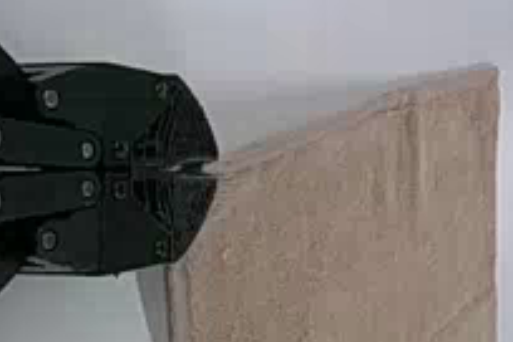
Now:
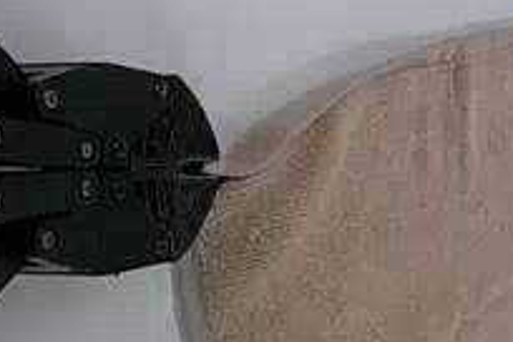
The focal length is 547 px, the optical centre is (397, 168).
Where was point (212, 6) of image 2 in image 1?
[190, 77]
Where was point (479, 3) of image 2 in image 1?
[422, 57]
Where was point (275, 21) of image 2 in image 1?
[245, 87]
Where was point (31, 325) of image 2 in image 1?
out of view
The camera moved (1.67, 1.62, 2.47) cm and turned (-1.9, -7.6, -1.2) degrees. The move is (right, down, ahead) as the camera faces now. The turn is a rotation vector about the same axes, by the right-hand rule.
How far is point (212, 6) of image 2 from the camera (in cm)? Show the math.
Match in image 1: (190, 77)
Lens distortion: small
Corrected for the turn = (190, 77) rotated by (1.9, 7.6, 1.2) degrees = (270, 59)
Parallax in x = 270 - 212 = 58 px
Pixels from centre = 270 - 397 = -127 px
Depth = (focal length * move right - pixels from centre * move ahead) / parallax = (547 * 1.67 - (-127) * 2.47) / 58 = (913.49 - (-313.69)) / 58 = 1227.18 / 58 = 21.2 cm
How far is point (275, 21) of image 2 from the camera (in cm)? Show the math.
Match in image 1: (245, 87)
Lens distortion: small
Corrected for the turn = (245, 87) rotated by (1.9, 7.6, 1.2) degrees = (322, 68)
Parallax in x = 322 - 275 = 47 px
Pixels from centre = 322 - 397 = -75 px
Depth = (focal length * move right - pixels from centre * move ahead) / parallax = (547 * 1.67 - (-75) * 2.47) / 47 = (913.49 - (-185.25)) / 47 = 1098.74 / 47 = 23.4 cm
